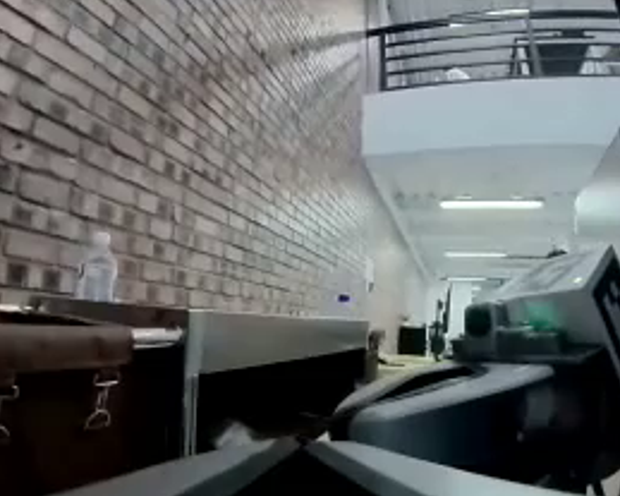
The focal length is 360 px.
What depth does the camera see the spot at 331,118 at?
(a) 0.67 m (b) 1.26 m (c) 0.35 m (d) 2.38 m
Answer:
(d) 2.38 m
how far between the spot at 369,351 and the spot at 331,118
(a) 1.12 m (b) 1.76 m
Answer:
(b) 1.76 m
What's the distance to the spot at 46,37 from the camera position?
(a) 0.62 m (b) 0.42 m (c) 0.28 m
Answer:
(a) 0.62 m
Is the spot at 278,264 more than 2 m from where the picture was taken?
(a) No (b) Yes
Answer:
(a) No
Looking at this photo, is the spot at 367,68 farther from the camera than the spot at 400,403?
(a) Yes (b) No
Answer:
(a) Yes
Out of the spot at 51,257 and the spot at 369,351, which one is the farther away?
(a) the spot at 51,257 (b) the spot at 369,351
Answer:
(b) the spot at 369,351
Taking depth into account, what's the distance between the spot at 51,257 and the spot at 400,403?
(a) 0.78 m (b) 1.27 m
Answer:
(a) 0.78 m
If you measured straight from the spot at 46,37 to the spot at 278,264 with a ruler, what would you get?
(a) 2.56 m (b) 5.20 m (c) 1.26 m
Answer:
(c) 1.26 m
